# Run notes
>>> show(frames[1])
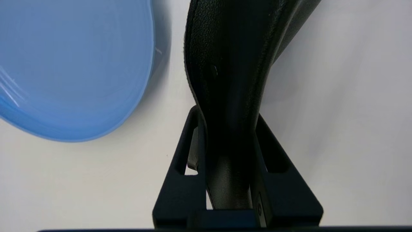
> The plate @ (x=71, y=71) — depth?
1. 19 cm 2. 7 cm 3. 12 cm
1.
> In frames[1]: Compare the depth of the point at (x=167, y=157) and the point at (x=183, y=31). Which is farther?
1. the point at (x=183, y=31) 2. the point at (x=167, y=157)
2.
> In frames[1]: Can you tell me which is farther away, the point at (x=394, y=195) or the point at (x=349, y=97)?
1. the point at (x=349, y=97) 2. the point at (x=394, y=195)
2.
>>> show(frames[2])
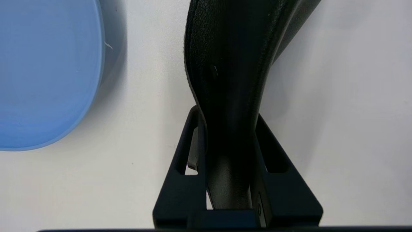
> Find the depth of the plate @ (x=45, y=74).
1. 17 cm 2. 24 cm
1.
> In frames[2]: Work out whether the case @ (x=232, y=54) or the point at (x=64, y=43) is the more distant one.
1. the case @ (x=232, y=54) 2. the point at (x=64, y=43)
2.
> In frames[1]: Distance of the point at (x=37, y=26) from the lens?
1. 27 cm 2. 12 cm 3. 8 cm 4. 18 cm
4.
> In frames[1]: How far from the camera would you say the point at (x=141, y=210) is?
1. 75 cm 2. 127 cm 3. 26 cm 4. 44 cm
3.
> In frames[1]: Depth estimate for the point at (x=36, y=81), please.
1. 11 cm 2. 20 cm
2.
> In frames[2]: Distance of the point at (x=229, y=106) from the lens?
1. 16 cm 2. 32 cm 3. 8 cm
3.
